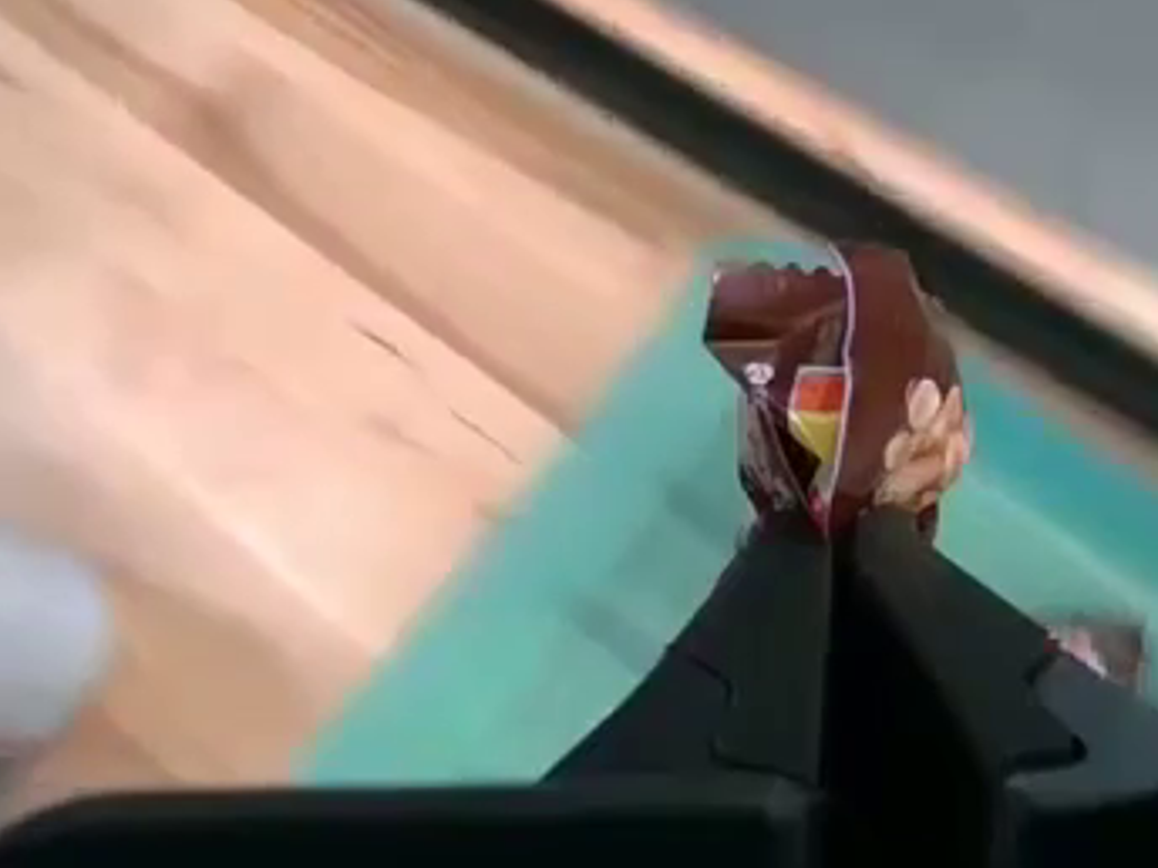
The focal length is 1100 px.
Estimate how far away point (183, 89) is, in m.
0.388
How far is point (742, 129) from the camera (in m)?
0.339
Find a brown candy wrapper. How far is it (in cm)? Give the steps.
Location: (829, 341)
Edges: (741, 420), (954, 370)
Apparent size = √((954 − 741)² + (420 − 370)²) = 219 px
Physical size ≈ 2.3 cm
Distance = focal length × physical size / apparent size = 1100 × 2.3 / 219 = 11.6 cm
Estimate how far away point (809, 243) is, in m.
0.337
